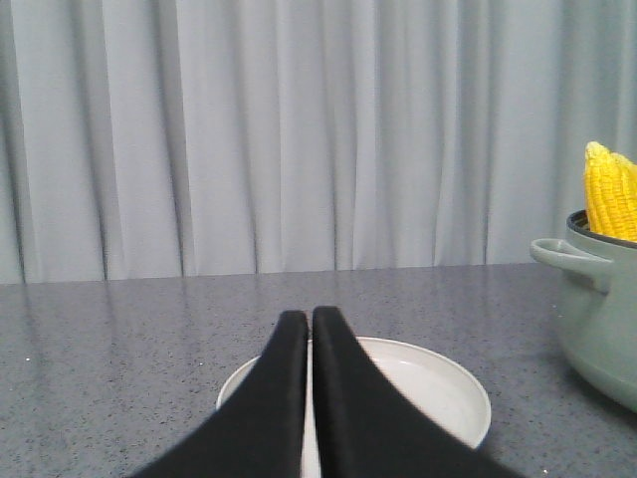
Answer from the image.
- Should the camera swing left or right to bring the pot at <598, 299> toward the centre of the view?
= right
- In the camera image, does the corn fail to be on the gripper's right?
= no
- From the camera's view, which side of the gripper is the corn on, left or right?
= right
